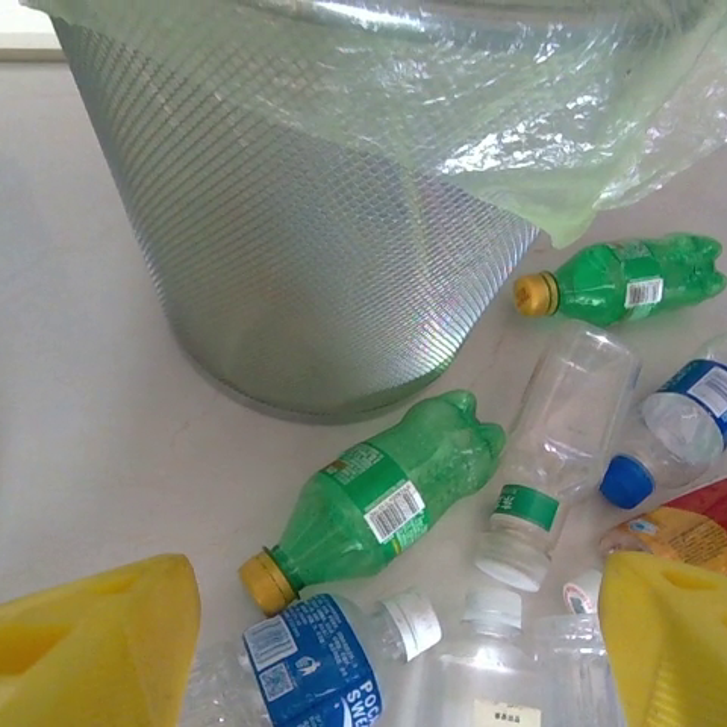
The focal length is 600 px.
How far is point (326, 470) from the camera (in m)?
0.314
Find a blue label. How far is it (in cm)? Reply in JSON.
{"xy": [308, 659], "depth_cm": 25.8}
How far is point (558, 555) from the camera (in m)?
0.365
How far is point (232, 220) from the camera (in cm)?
21.2
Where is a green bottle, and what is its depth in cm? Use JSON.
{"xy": [362, 511], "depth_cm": 29.6}
